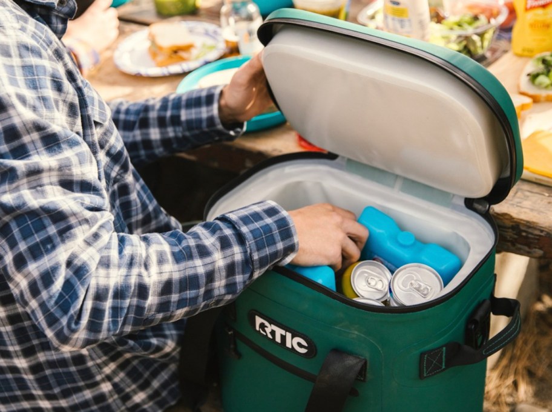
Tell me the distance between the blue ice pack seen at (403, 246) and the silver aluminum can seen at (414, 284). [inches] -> ~3.4 in
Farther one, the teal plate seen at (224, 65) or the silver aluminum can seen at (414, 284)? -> the teal plate
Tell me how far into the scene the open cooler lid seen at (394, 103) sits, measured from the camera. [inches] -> ~43.2 in
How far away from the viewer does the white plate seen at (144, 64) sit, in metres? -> ~1.746 m
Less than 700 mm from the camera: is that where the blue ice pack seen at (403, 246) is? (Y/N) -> N
